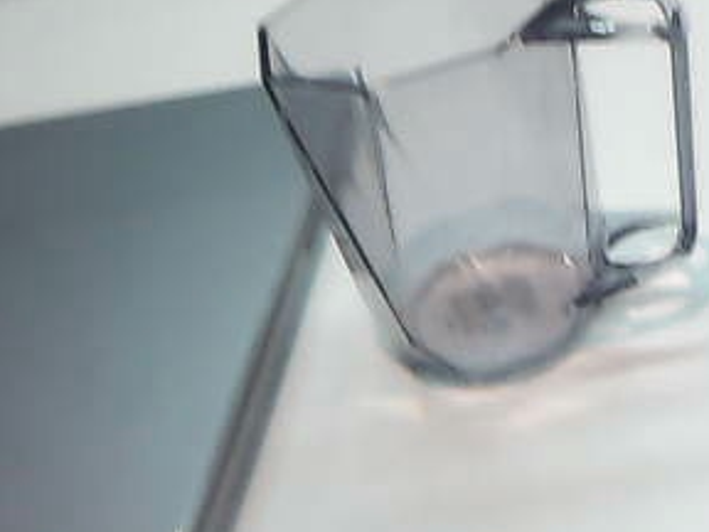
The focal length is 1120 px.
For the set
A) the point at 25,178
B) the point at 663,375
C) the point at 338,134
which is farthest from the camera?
the point at 25,178

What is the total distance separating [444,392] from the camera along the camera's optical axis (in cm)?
31.3

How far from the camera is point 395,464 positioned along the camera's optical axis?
29.9 centimetres

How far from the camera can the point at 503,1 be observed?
297 mm

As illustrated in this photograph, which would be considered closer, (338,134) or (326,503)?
(338,134)

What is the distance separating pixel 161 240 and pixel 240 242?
30 millimetres

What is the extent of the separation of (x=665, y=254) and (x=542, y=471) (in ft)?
0.277

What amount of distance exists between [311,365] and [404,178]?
9.2 cm

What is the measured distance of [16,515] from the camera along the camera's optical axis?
30.2 centimetres

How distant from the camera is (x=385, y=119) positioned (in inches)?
10.03

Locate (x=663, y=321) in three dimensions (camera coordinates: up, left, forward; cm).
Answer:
(-1.6, -8.6, 30.8)

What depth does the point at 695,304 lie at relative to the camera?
0.309 metres

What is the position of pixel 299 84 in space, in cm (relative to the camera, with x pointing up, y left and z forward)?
(4.2, 1.3, 26.2)

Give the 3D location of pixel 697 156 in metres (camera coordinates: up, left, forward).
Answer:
(0.036, -0.115, 0.363)

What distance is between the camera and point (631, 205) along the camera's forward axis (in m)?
0.354

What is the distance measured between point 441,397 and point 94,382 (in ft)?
0.323

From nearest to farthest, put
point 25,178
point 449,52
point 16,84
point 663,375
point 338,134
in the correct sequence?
point 338,134
point 663,375
point 449,52
point 25,178
point 16,84

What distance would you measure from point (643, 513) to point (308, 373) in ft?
0.374

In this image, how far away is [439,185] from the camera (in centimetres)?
26.7

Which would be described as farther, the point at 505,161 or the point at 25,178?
the point at 25,178

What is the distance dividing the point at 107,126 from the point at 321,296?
14.2 centimetres

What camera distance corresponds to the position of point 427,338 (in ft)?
0.994

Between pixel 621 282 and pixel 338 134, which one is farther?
pixel 621 282
